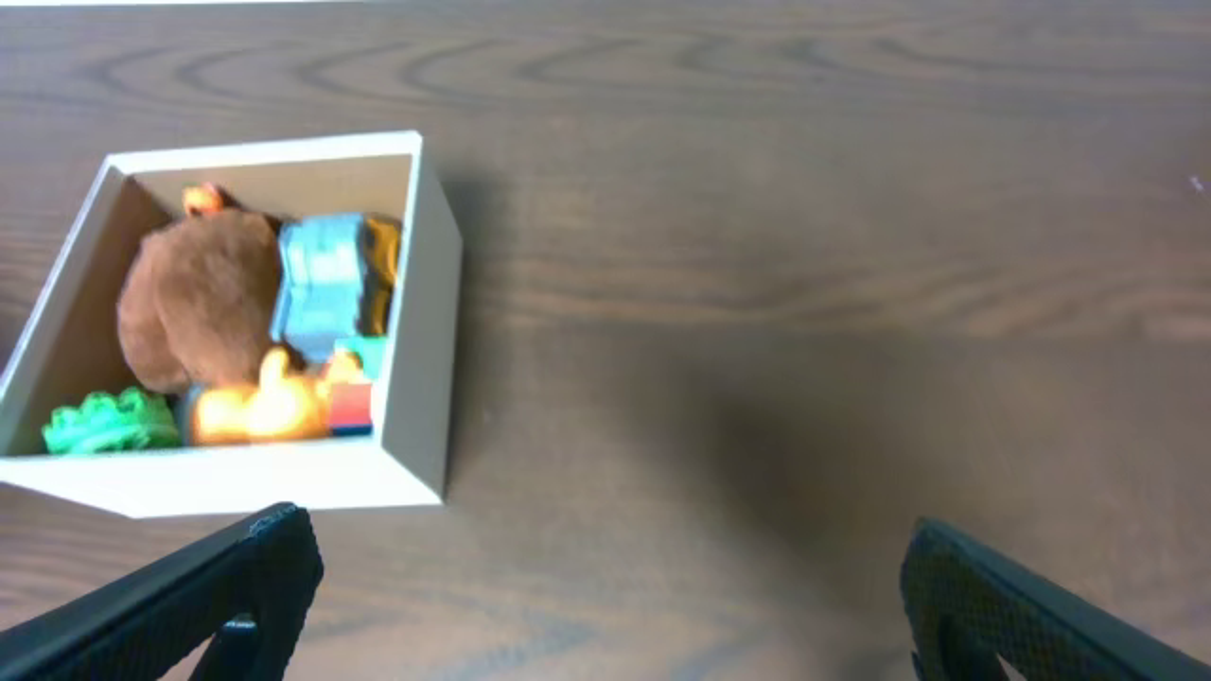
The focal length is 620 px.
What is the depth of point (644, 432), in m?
0.361
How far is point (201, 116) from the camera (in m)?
0.509
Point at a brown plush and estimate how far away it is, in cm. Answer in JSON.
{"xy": [199, 292], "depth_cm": 31.8}
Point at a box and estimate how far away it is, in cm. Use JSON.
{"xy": [354, 173], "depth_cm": 35.5}
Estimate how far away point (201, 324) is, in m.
0.316
